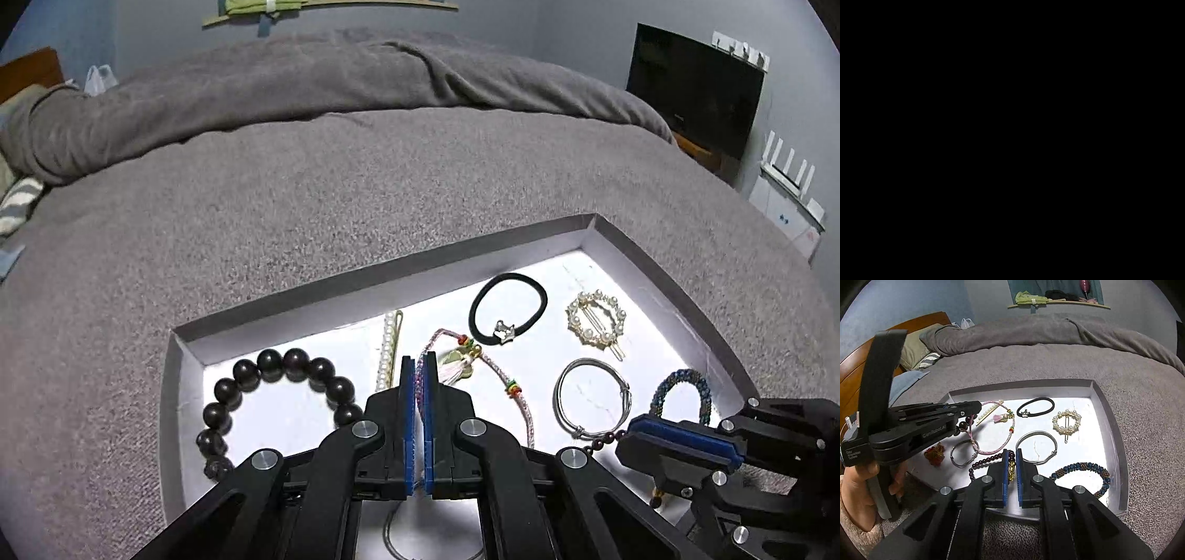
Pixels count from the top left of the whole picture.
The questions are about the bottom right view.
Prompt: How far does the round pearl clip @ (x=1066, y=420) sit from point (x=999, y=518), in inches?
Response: Approximately 5.9 in.

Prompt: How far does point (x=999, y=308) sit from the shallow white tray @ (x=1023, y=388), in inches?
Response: Approximately 88.6 in.

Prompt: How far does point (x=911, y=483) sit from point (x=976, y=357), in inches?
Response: Approximately 22.9 in.

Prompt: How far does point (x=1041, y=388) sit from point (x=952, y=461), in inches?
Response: Approximately 7.2 in.

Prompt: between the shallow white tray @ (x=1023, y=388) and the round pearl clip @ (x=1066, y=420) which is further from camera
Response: The shallow white tray is the farther one.

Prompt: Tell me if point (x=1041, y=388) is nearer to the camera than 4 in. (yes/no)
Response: No.

